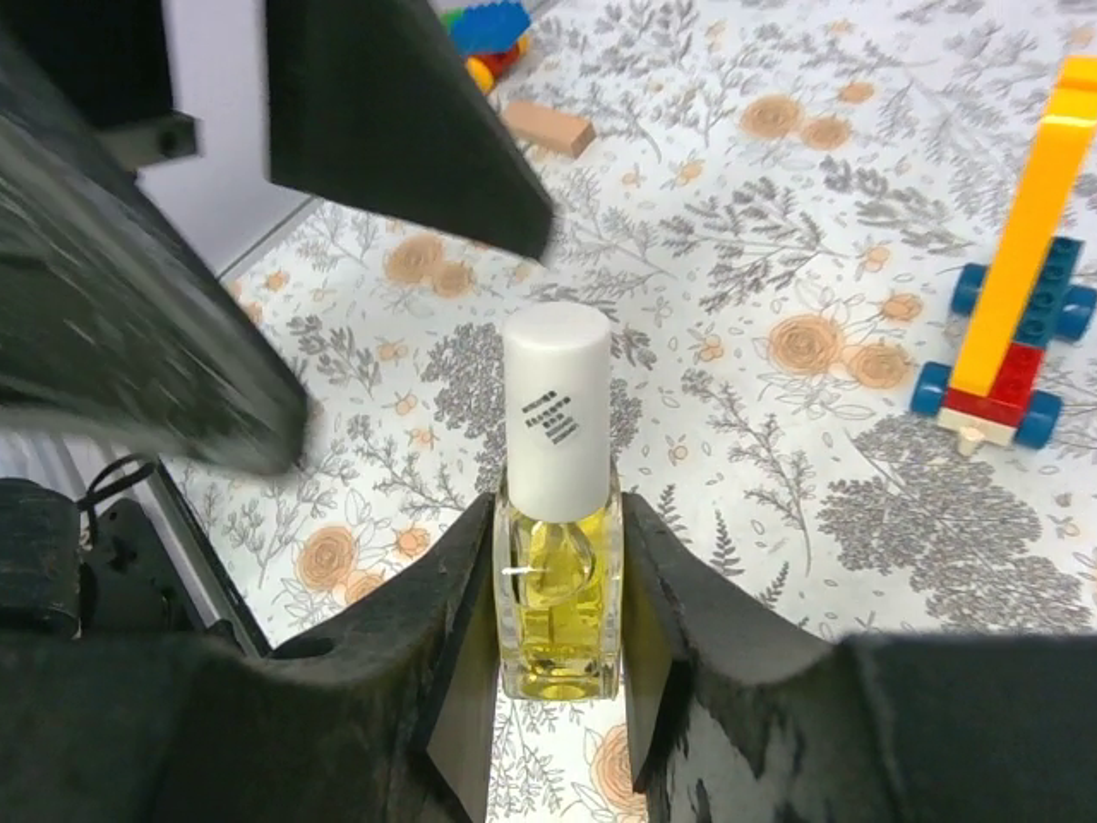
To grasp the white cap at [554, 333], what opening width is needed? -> approximately 1.5 centimeters
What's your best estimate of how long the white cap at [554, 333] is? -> approximately 3.3 centimeters
